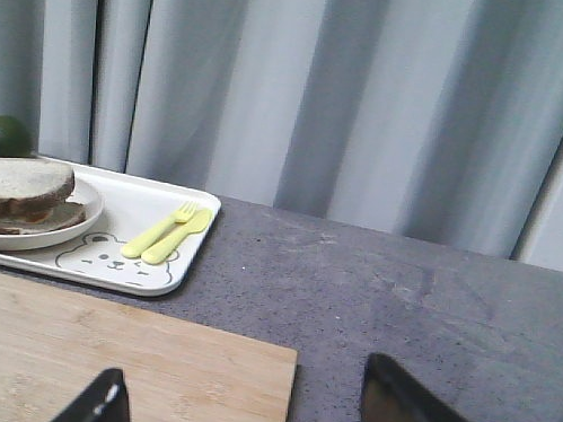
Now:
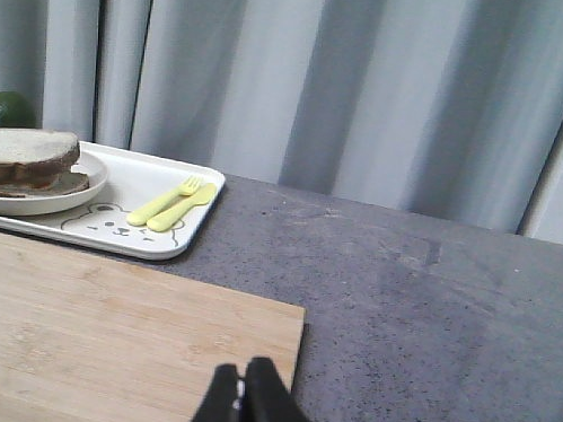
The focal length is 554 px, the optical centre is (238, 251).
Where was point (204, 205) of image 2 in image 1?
[199, 234]
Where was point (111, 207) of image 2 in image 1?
[106, 237]
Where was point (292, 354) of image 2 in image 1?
[283, 404]
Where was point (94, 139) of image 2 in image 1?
[90, 160]
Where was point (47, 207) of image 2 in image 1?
[42, 241]
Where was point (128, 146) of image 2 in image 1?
[124, 167]
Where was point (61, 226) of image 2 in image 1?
[56, 260]
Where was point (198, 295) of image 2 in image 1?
[190, 338]
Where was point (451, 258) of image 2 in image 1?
[445, 288]
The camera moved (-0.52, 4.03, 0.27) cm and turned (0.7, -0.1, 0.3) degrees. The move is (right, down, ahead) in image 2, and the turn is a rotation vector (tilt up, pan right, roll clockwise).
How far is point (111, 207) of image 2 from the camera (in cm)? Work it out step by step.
Same point in image 1: (106, 237)
Lens distortion: small
Without the rotation = (106, 237) rotated by (-0.7, 0.1, -0.3) degrees = (107, 244)
Shift in y = 244 - 207 = 37 px
Pixels from centre = 244 - 251 = -7 px
Depth = (focal length × move down - pixels from centre × move ahead) / shift = (554 × 4.03 - (-7) × 0.27) / 37 = (2232.62 - (-1.89)) / 37 = 2234.51 / 37 = 60.4 cm
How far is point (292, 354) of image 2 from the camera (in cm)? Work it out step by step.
Same point in image 1: (283, 404)
Lens distortion: small
Without the rotation = (283, 404) rotated by (-0.7, 0.1, -0.3) degrees = (285, 411)
Shift in y = 411 - 354 = 57 px
Pixels from centre = 411 - 251 = 160 px
Depth = (focal length × move down - pixels from centre × move ahead) / shift = (554 × 4.03 - 160 × 0.27) / 57 = (2232.62 - 43.2) / 57 = 2189.42 / 57 = 38.4 cm
